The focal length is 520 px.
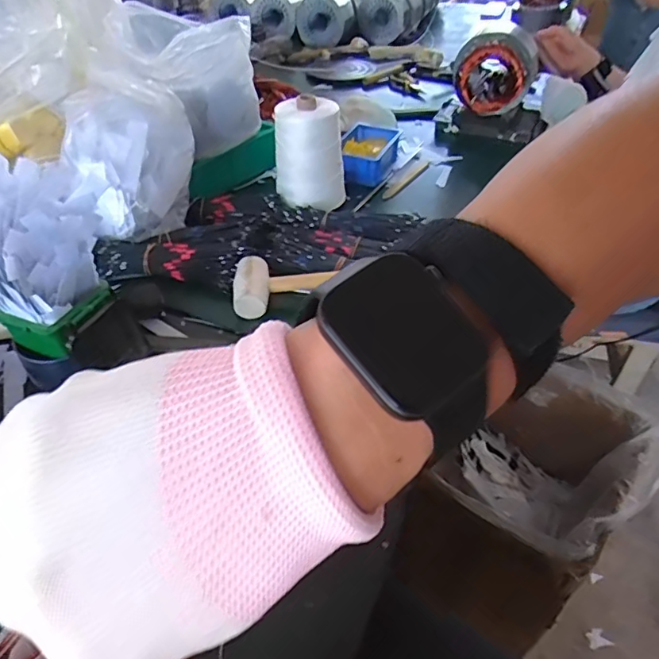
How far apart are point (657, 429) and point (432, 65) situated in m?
1.146

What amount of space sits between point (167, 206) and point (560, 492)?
98.0 cm

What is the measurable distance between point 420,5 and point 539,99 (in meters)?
0.957

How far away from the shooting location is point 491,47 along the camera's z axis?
1.016m

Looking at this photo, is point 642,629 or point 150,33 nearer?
point 150,33

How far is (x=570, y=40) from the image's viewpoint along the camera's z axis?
135.3 centimetres

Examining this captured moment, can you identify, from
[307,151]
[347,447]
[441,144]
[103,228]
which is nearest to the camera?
[347,447]

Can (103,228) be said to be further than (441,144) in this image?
No

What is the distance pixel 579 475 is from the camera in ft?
3.561

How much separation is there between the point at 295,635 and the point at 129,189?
2.330 feet

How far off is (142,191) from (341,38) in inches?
50.94

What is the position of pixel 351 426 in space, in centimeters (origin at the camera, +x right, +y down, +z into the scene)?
(0.6, 2.6, 14.2)

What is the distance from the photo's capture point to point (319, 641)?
31.70 inches

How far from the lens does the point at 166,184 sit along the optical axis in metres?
0.755

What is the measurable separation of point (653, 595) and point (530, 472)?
394 mm

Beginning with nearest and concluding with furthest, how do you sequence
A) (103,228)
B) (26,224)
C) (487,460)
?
1. (26,224)
2. (103,228)
3. (487,460)

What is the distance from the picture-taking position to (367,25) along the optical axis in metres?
1.890

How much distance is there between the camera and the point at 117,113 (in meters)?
0.733

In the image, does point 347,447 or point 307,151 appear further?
point 307,151

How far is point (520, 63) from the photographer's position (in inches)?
39.39

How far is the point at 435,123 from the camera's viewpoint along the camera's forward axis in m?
1.161

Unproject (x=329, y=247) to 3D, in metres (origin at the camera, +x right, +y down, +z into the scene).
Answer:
(0.001, -0.117, 0.742)

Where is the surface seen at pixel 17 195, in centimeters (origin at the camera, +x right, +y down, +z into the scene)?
(-28.1, -12.0, 47.0)
